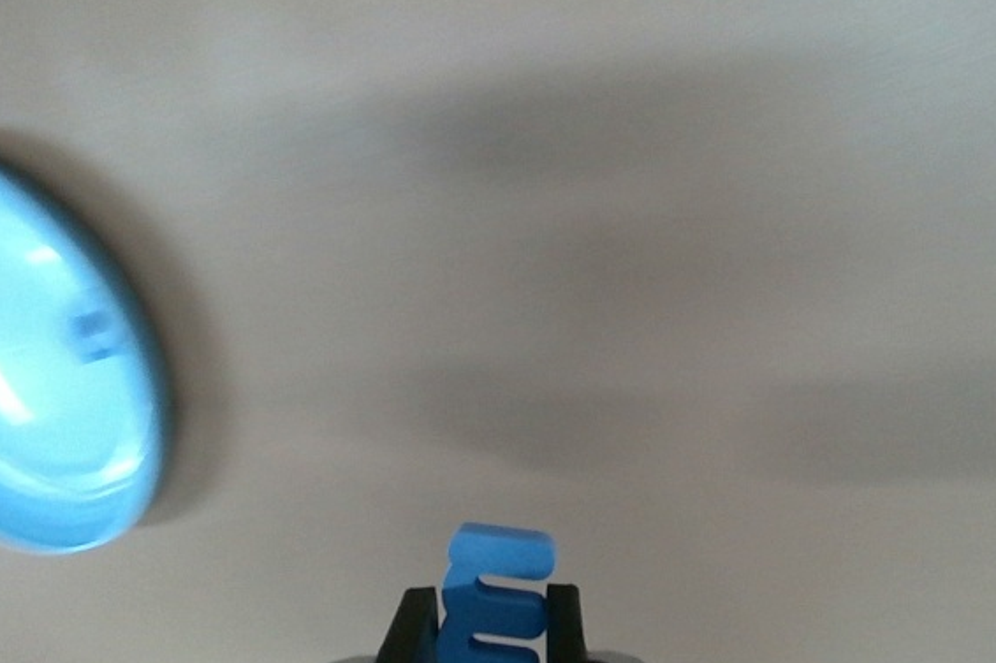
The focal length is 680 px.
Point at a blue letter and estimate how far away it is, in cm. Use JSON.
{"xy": [490, 612], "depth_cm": 14.4}
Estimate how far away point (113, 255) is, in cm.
27.5
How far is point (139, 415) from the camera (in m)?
0.297
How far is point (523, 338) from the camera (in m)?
0.237
